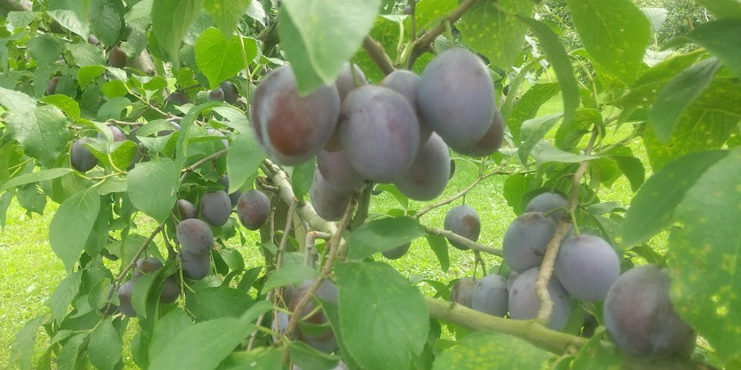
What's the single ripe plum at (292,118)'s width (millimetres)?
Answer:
About 41 millimetres.
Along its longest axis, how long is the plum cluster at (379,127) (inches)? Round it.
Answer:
About 4 inches.
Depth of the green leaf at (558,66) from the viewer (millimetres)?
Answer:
About 426 millimetres.
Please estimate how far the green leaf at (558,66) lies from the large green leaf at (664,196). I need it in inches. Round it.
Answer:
About 3 inches.
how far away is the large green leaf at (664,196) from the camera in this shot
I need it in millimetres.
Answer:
About 390 millimetres.
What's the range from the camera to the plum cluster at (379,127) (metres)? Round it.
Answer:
About 0.37 metres.
